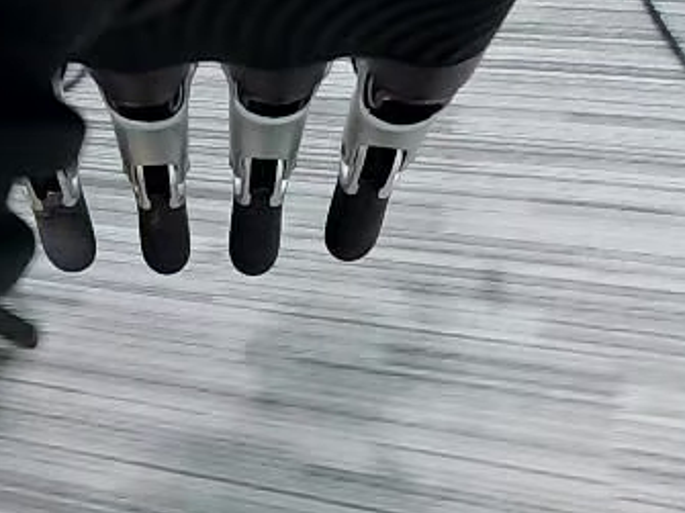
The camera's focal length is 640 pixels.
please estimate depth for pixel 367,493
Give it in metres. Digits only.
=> 0.611
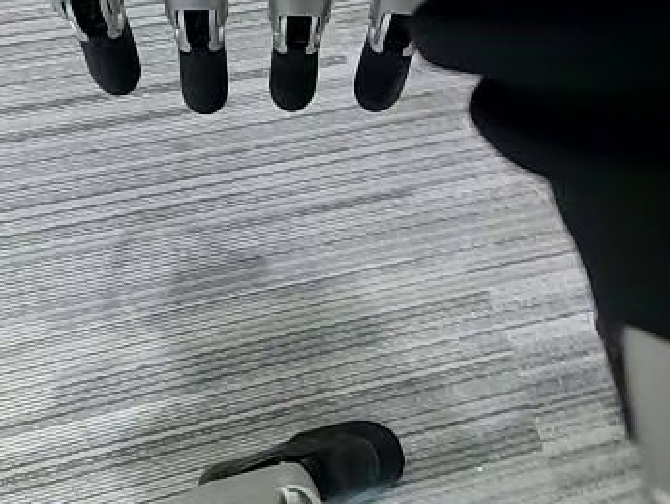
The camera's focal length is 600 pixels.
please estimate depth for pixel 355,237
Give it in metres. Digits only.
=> 0.576
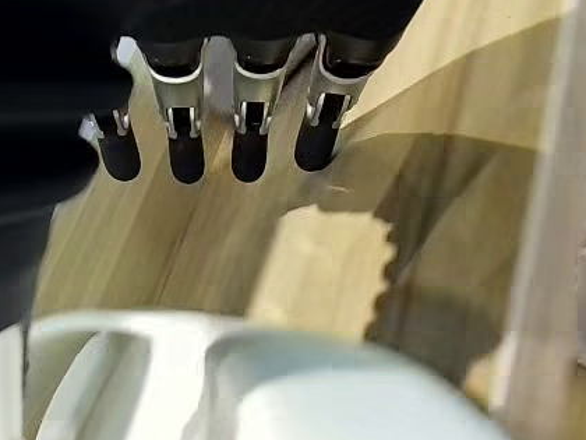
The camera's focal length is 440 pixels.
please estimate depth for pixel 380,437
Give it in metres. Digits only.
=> 0.081
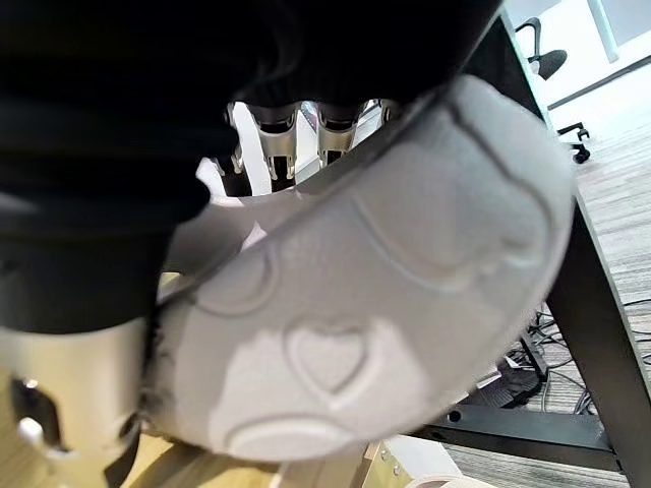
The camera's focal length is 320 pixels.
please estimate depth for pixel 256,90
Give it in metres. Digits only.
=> 0.071
